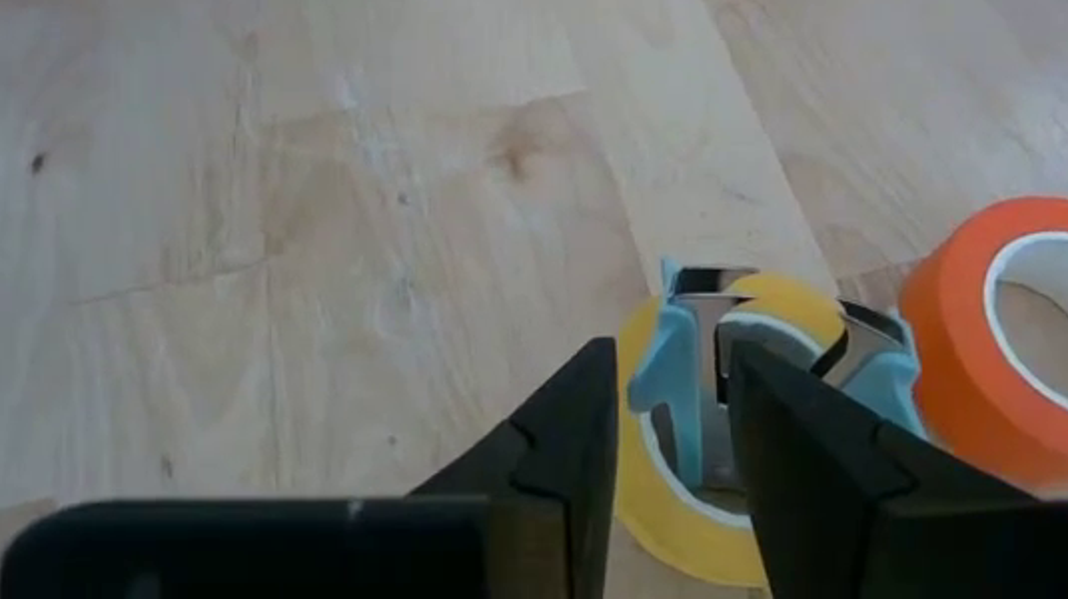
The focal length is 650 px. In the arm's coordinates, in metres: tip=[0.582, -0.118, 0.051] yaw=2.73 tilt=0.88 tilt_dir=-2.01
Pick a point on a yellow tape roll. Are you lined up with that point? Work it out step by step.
Yellow tape roll: pixel (707, 488)
Going straight down, the gripper lands at: (661, 382)
Error right in the image ≈ 0.009 m
Error up in the image ≈ -0.017 m
Image right, in the arm's axes = (cos(yaw), sin(yaw)) = (cos(2.73), sin(2.73)) = (-0.916, 0.400)
Image up, in the arm's axes = (-sin(yaw), cos(yaw)) = (-0.400, -0.916)
Move = error right × image right + error up × image up = 0.009 × (-0.916, 0.400) + (-0.017) × (-0.400, -0.916) = (-0.001, 0.019) m
New position = tip + move = (0.582, -0.118) + (-0.001, 0.019) = (0.581, -0.099) m
Distance to move = √((-0.001)² + 0.019²) = 0.019 m
Lined up (within 0.02 m)? 0.019 < 0.02, so yes
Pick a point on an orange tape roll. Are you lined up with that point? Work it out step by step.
Orange tape roll: pixel (1067, 338)
Going straight down, the gripper lands at: (661, 382)
Error right in the image ≈ 0.106 m
Error up in the image ≈ 0.022 m
Image right, in the arm's axes = (cos(yaw), sin(yaw)) = (cos(2.73), sin(2.73)) = (-0.916, 0.400)
Image up, in the arm's axes = (-sin(yaw), cos(yaw)) = (-0.400, -0.916)
Move = error right × image right + error up × image up = 0.106 × (-0.916, 0.400) + 0.022 × (-0.400, -0.916) = (-0.106, 0.022) m
New position = tip + move = (0.582, -0.118) + (-0.106, 0.022) = (0.476, -0.096) m
Distance to move = √((-0.106)² + 0.022²) = 0.108 m
Lined up (within 0.02 m)? 0.108 ≥ 0.02, so no
